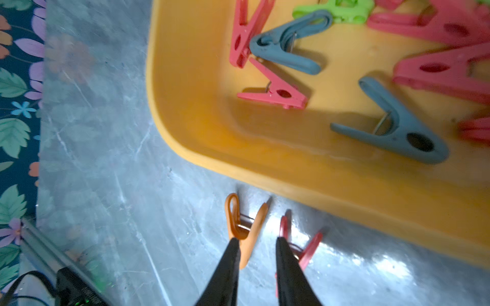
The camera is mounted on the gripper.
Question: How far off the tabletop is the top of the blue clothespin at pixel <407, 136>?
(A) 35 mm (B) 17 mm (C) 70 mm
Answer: (B)

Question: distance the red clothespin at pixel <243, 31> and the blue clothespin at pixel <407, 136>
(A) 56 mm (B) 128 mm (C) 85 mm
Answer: (B)

